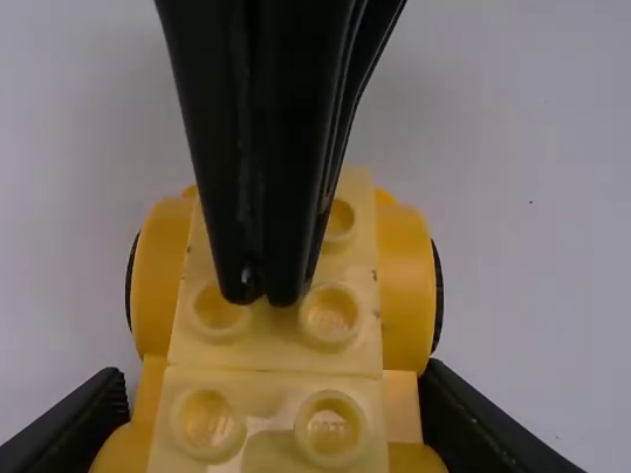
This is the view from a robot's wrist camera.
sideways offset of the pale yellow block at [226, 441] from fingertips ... left 0.2 inches
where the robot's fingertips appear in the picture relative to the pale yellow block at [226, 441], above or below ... above
